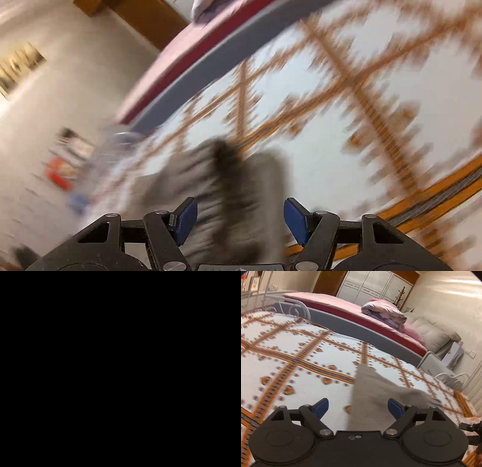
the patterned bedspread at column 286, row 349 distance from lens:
11.4 inches.
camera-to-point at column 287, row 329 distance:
15.2 inches.
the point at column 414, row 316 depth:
76.0 inches.
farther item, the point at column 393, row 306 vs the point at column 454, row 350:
The point at column 393, row 306.
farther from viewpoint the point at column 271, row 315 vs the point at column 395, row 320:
The point at column 395, row 320.
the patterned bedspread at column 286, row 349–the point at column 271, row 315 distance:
15.3 inches.
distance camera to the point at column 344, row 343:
19.2 inches.
